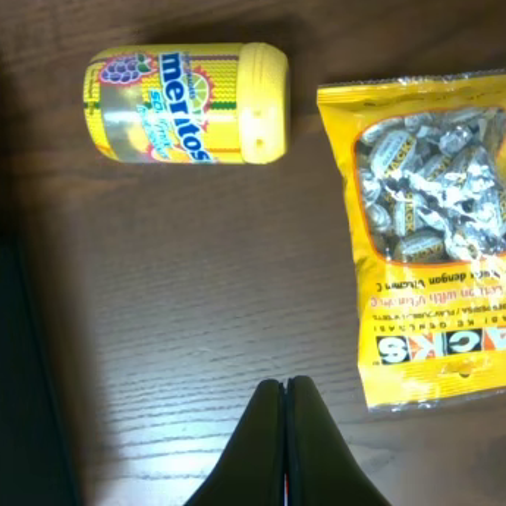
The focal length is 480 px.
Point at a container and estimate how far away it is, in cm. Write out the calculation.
Pixel: (187, 101)
Endpoints: (84, 103), (288, 103)
Size in the image = 288 − 84 = 204 px
Real size ≈ 9.3 cm
Distance = focal length × real size / size in the image = 480 × 9.3 / 204 = 21.9 cm
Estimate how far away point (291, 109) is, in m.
0.264
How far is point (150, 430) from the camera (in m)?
0.279
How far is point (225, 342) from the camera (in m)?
0.272
